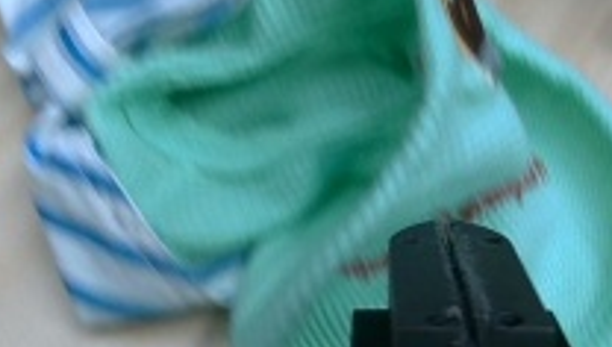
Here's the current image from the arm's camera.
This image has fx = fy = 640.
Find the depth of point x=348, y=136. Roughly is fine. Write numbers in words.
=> Sixteen centimetres.
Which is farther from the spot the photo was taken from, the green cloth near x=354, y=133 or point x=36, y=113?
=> Point x=36, y=113.
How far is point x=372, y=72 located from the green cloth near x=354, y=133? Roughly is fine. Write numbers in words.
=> Two centimetres.
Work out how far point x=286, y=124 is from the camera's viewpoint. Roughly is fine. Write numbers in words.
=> Seventeen centimetres.
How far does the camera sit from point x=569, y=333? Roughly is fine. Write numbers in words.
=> Seventeen centimetres.
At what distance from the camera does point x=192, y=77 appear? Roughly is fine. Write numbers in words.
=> Seventeen centimetres.
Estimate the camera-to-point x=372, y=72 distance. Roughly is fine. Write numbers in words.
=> Seventeen centimetres.
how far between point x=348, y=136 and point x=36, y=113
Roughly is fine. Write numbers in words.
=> Nine centimetres.
